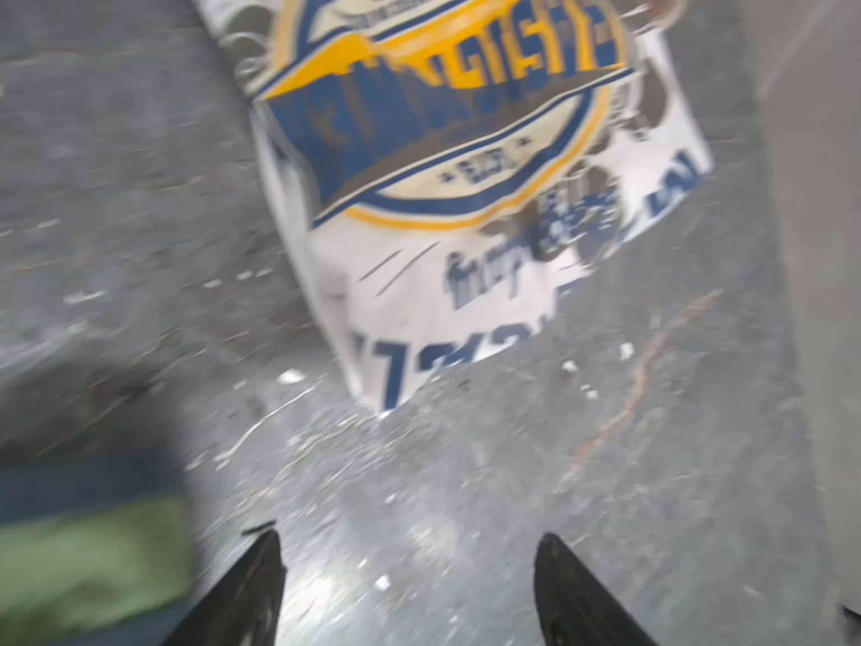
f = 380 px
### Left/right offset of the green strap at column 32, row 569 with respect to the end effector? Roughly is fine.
4in to the left

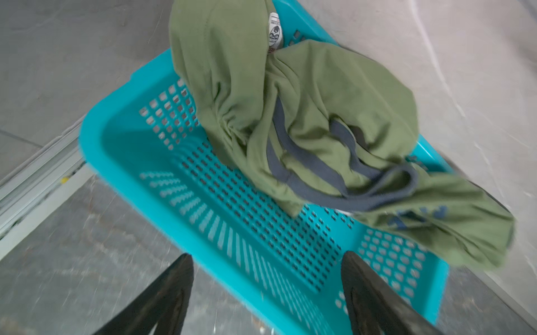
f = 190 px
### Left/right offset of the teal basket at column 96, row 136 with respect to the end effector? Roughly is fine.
5in to the left

